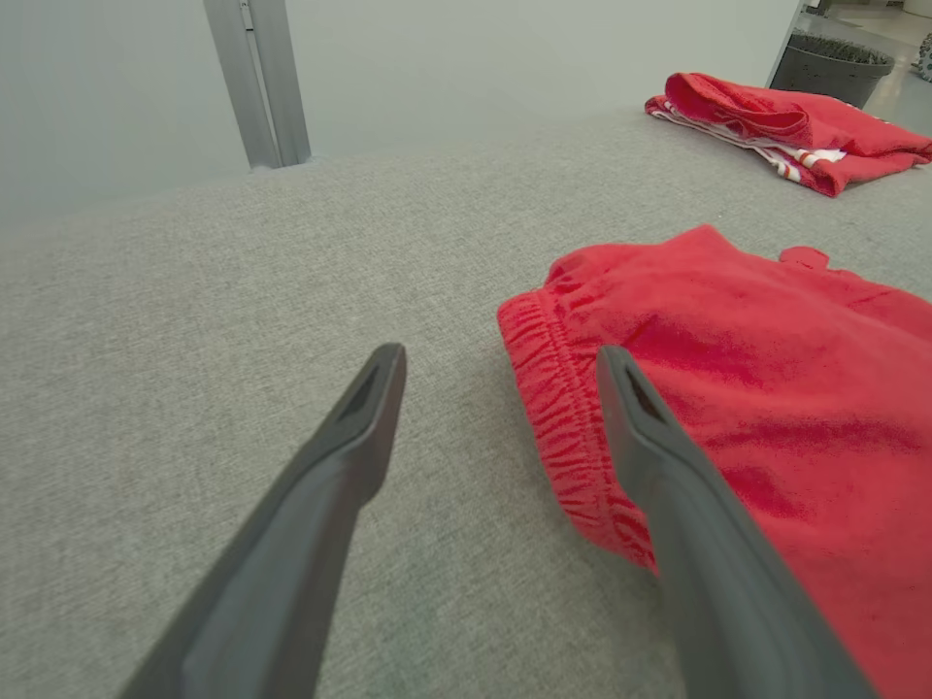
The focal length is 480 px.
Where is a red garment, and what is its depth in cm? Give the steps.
Location: (830, 147)
Edge pixels: (668, 78), (892, 172)
Apparent size = √((892 - 668)² + (172 - 78)²) = 243 px
Physical size ≈ 19.2 cm
Depth = focal length × physical size / apparent size = 480 × 19.2 / 243 = 37.9 cm
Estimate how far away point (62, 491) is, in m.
0.14
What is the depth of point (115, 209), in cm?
26.4
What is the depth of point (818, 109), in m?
0.39
